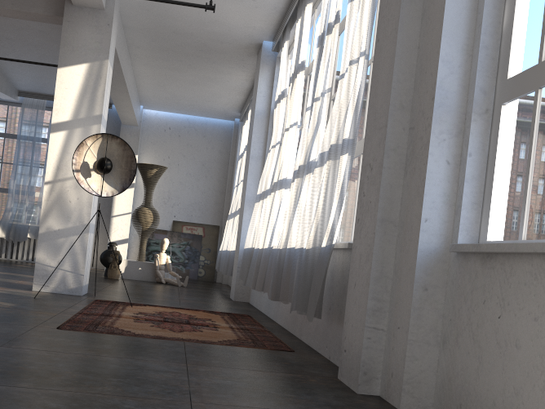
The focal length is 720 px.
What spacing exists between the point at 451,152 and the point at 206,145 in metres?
14.5

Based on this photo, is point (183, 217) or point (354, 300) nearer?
point (354, 300)

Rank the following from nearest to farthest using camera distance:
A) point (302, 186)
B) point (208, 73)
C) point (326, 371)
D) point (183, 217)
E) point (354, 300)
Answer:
point (354, 300) → point (326, 371) → point (302, 186) → point (208, 73) → point (183, 217)

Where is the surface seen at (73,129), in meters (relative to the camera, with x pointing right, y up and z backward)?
(-2.40, 0.90, -8.76)

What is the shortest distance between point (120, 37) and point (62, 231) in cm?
367

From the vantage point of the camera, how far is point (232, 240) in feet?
43.1

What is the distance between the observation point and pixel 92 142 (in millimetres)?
8282

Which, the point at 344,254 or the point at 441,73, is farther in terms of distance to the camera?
the point at 344,254

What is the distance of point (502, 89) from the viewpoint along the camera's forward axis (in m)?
3.59

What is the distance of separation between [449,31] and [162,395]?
230 centimetres

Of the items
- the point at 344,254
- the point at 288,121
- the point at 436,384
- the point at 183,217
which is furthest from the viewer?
the point at 183,217

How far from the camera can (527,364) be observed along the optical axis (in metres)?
2.76

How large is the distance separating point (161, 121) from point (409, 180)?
47.3ft

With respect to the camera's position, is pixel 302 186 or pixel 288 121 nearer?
pixel 302 186

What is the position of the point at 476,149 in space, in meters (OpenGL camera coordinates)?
(1.02, 0.27, -3.65)

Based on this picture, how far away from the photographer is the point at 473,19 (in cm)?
378

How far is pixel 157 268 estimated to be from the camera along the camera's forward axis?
1396 centimetres

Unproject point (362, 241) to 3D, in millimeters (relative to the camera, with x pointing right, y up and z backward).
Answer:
(532, -218, -4273)

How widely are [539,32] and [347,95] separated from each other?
2257 millimetres

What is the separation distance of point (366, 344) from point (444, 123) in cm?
126

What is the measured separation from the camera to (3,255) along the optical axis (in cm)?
1676

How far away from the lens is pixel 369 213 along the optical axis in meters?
4.21

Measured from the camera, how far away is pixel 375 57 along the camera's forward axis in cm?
454
